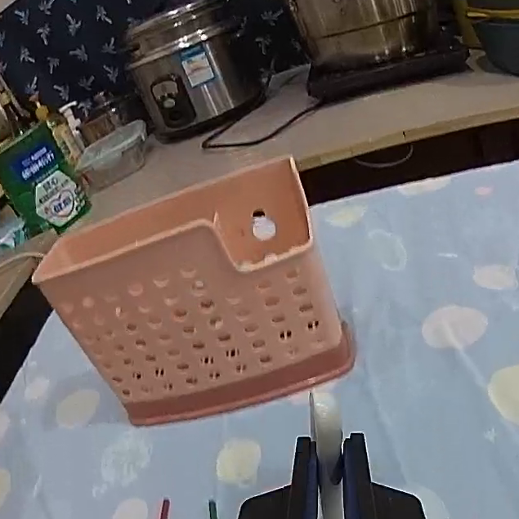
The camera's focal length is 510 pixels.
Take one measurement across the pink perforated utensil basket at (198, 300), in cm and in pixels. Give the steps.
Physical size ≈ 15.8 cm
Opposite edges: (157, 201), (226, 410)
Apparent size = √((226 - 157)² + (410 - 201)²) = 220 px
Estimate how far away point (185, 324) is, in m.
0.32
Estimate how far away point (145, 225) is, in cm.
33.5
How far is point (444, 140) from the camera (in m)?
0.71
